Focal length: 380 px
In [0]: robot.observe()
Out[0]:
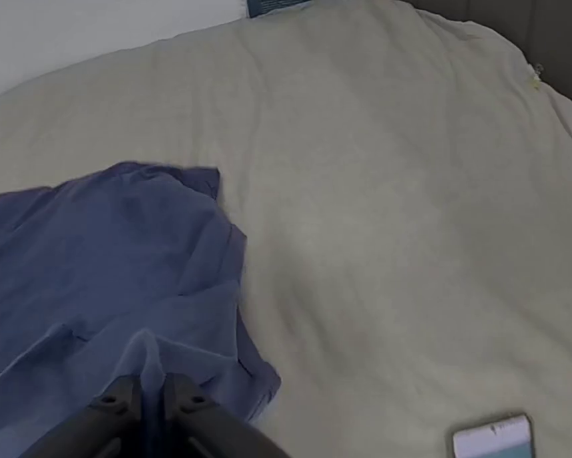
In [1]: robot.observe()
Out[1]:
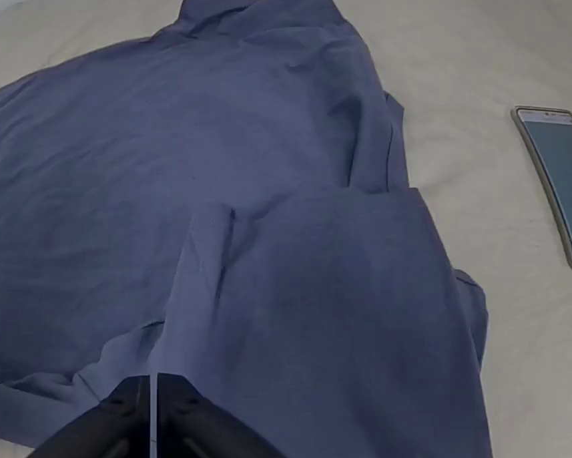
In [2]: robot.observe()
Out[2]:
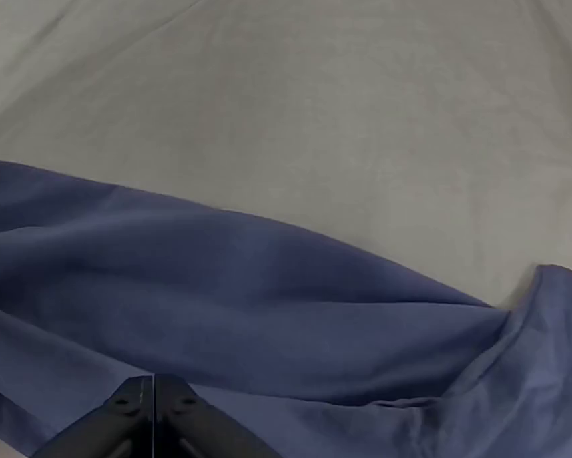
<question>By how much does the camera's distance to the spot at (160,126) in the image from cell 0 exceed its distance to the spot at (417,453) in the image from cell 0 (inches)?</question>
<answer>10</answer>
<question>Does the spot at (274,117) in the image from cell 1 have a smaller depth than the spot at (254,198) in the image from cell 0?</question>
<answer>yes</answer>
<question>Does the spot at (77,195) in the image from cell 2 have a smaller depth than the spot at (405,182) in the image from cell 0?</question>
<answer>yes</answer>
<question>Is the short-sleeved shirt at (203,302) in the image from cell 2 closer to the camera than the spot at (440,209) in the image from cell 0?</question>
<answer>yes</answer>
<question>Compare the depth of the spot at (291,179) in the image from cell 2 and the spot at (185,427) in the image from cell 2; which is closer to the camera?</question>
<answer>spot at (185,427) in the image from cell 2</answer>
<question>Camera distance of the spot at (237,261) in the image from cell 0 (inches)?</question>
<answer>13</answer>
